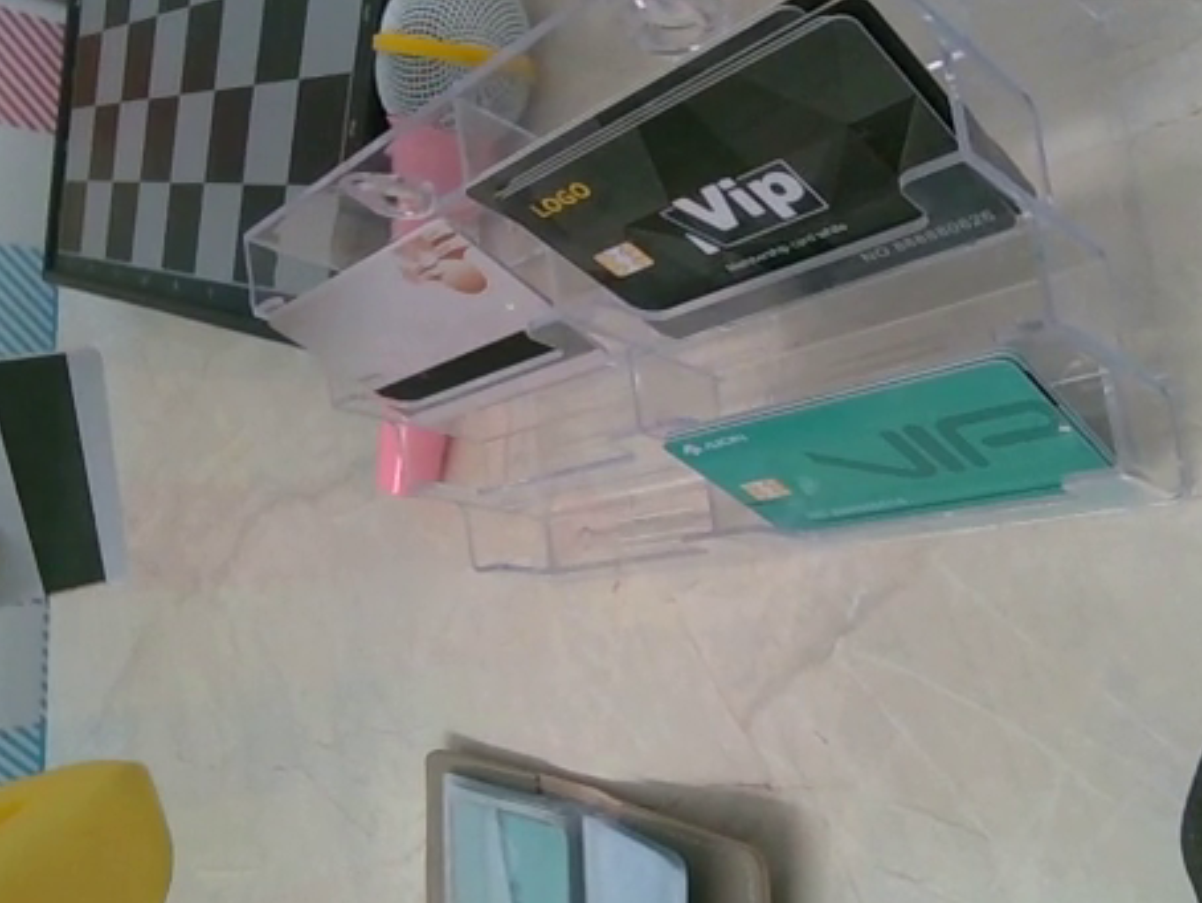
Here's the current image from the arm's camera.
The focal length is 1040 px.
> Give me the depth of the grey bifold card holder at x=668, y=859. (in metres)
0.279
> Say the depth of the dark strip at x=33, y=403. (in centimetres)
21.8
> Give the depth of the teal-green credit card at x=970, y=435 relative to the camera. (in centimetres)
20.4
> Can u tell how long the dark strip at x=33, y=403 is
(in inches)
2.0
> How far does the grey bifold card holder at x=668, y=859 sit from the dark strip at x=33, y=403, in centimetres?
19.1
